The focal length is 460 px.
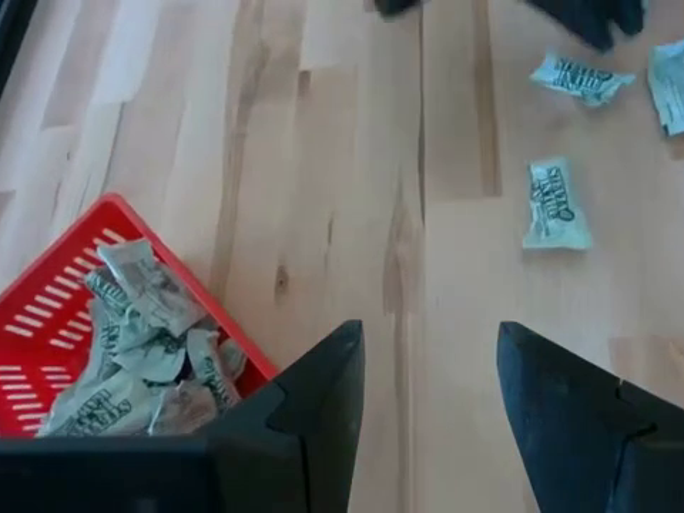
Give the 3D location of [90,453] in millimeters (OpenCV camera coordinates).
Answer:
(-19, 15, 37)

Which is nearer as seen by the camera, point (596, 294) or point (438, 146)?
point (596, 294)

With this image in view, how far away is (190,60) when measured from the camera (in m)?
0.364

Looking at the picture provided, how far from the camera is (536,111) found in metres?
0.257

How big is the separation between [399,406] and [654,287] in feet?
0.445

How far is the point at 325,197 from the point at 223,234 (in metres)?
0.069

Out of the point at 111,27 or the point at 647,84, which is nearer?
the point at 647,84

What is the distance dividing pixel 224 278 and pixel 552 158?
20.1 cm

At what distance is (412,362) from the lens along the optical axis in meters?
0.230

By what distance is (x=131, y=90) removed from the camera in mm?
371

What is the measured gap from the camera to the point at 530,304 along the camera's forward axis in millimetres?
221

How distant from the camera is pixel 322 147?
296mm

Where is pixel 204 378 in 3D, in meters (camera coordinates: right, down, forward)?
(-0.066, 0.060, 0.233)

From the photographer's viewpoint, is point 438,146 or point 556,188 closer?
point 556,188

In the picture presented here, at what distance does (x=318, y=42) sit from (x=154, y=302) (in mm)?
211

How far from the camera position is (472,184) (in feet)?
0.833

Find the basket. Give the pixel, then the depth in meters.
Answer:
(29,335), 0.270 meters

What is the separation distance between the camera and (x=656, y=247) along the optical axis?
211 millimetres
